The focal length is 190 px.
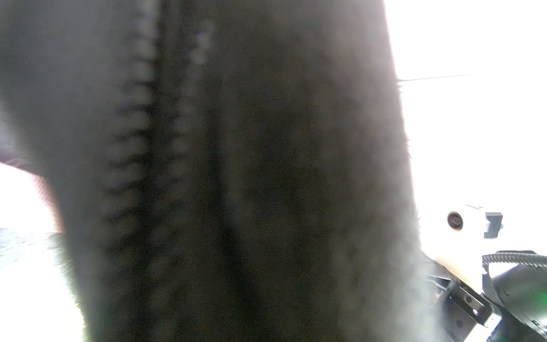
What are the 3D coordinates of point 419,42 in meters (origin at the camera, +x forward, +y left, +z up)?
(0.484, -0.361, 0.301)

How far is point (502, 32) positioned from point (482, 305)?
562mm

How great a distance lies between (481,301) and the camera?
189mm

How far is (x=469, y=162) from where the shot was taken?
0.57 meters

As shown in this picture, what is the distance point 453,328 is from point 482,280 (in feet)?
0.18

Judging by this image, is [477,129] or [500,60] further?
[477,129]

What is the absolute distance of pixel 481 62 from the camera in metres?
0.51

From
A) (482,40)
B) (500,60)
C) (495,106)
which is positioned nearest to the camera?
(482,40)

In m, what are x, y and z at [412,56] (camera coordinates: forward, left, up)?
(0.535, -0.379, 0.294)

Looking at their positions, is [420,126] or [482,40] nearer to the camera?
[482,40]

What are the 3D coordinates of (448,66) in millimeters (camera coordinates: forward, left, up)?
(546, -491, 275)

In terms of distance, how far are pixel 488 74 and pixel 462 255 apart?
637 millimetres

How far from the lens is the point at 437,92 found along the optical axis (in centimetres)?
62.0

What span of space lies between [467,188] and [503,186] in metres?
0.08

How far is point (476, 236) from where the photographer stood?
0.637 feet

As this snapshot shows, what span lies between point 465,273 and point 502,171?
56.8cm

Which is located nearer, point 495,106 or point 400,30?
point 400,30

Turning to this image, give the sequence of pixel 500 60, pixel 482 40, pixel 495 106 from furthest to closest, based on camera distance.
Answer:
pixel 495 106 → pixel 500 60 → pixel 482 40

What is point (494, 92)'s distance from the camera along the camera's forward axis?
1.820 ft

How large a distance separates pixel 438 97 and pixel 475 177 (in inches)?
10.09

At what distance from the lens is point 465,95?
58.7 centimetres

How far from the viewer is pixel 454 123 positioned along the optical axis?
23.55 inches

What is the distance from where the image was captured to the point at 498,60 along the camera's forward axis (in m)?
0.50
